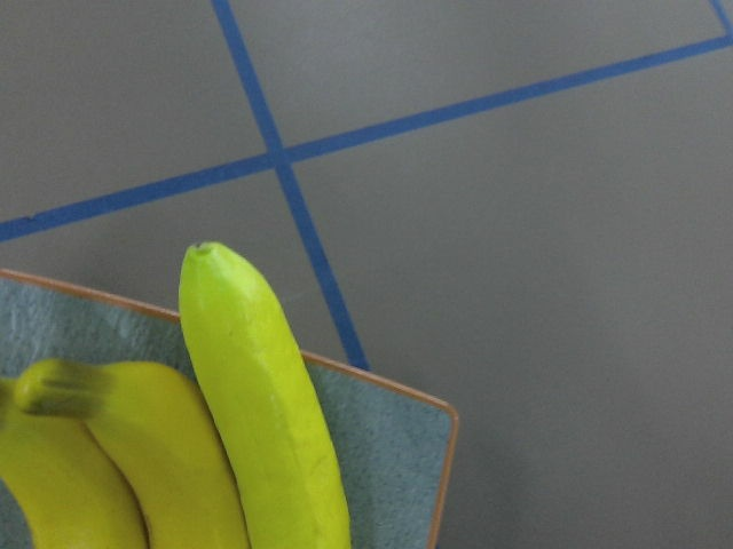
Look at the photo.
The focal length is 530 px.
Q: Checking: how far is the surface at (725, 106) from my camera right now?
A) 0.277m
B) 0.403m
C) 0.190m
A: B) 0.403m
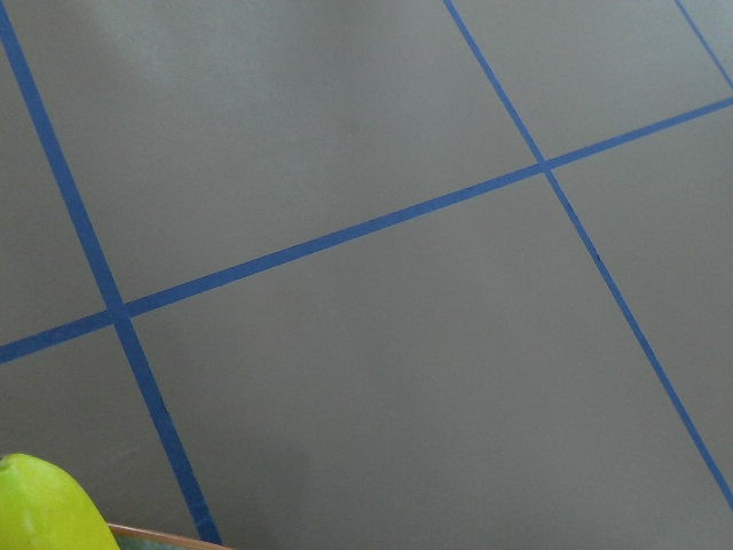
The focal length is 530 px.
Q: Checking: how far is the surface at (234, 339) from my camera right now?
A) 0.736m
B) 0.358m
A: B) 0.358m
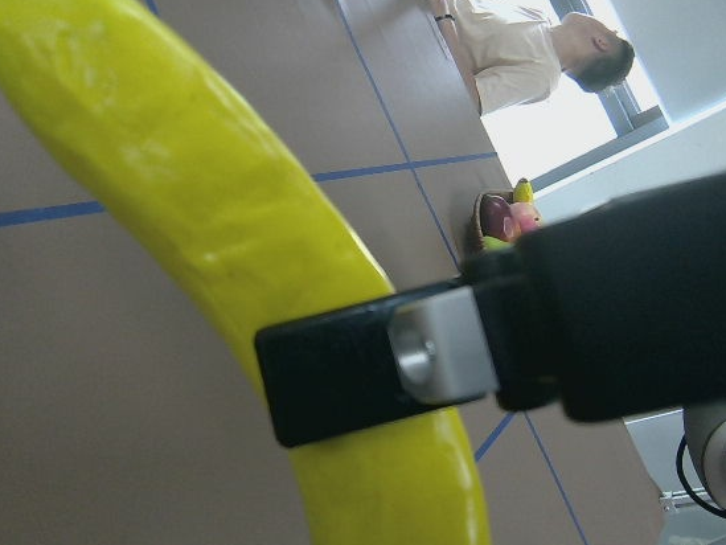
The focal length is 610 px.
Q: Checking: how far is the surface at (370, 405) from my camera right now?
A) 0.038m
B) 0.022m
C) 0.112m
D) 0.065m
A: C) 0.112m
